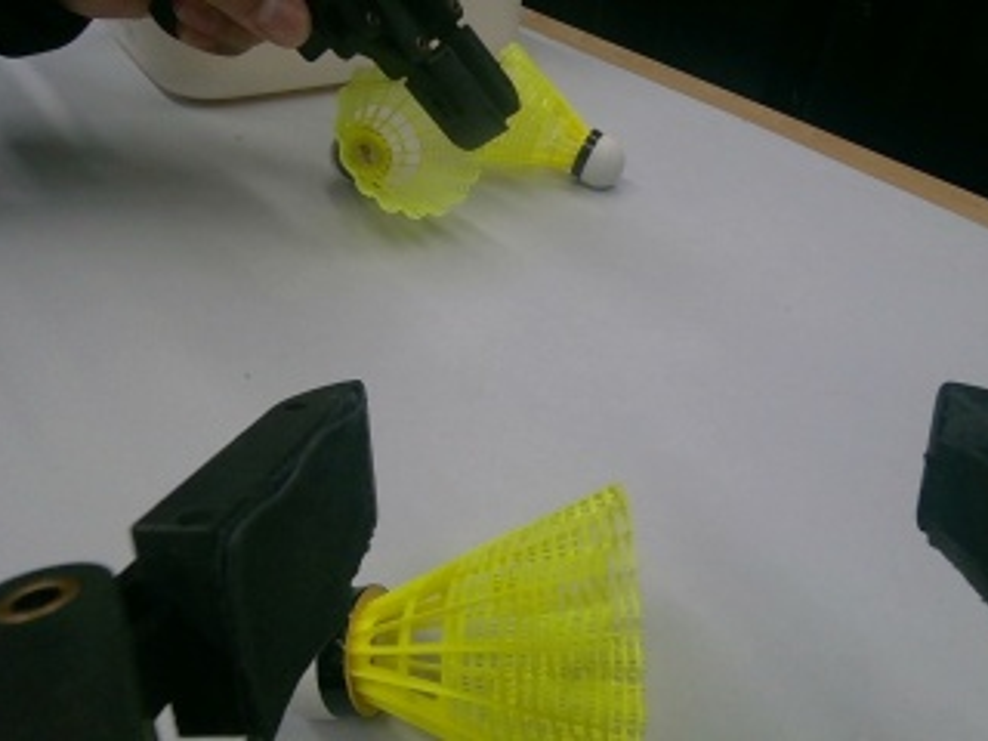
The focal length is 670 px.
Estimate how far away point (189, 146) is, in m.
0.34
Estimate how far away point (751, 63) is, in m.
1.48
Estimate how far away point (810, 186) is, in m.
0.40
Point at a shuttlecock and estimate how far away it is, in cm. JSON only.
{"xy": [399, 162], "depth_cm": 27.8}
